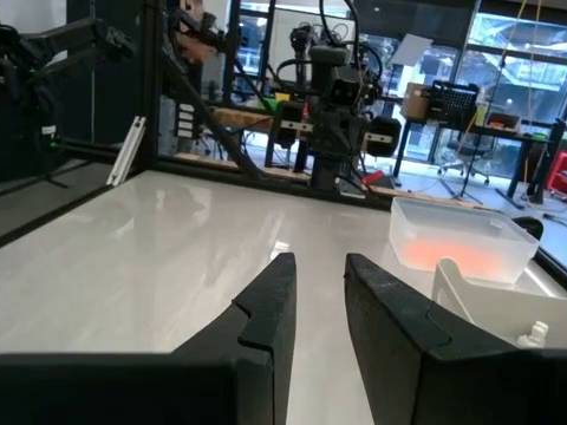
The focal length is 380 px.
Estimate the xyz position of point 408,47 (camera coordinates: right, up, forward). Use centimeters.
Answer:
(134.1, 177.2, 407.9)

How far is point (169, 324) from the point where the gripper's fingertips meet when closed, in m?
0.291

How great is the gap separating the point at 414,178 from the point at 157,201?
155.50 inches

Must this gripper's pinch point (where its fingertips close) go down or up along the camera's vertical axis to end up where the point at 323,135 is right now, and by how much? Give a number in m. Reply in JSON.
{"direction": "up", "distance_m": 0.128}

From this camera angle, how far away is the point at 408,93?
3.761 m

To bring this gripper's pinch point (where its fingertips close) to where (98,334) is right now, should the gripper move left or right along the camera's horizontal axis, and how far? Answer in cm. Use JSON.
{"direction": "left", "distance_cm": 17.2}

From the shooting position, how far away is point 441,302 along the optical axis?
345mm

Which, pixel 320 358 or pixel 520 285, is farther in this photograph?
pixel 520 285

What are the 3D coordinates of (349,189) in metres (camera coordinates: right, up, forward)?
(0.133, 0.047, 0.776)

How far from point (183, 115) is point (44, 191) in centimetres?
31.5

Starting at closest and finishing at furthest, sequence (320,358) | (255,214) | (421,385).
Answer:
(421,385) → (320,358) → (255,214)

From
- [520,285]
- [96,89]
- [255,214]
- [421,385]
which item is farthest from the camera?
[96,89]

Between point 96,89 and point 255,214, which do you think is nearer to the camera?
point 255,214

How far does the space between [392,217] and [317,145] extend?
0.168m

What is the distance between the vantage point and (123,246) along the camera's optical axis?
0.483m

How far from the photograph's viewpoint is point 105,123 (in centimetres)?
332.1

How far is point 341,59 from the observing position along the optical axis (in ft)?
1.902

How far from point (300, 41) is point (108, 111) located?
3107 mm

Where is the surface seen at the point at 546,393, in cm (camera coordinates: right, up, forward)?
(2.6, -1.8, 3.7)

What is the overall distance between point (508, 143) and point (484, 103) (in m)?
0.752

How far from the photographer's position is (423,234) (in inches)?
20.17

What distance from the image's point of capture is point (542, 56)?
3.971 meters

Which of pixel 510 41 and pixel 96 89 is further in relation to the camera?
pixel 510 41

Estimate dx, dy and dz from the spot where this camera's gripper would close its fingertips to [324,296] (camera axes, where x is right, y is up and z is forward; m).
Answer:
(0.034, -0.079, 0.332)

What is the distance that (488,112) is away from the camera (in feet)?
12.652

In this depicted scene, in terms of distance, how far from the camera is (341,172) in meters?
0.774

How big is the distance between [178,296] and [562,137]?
502.8 centimetres
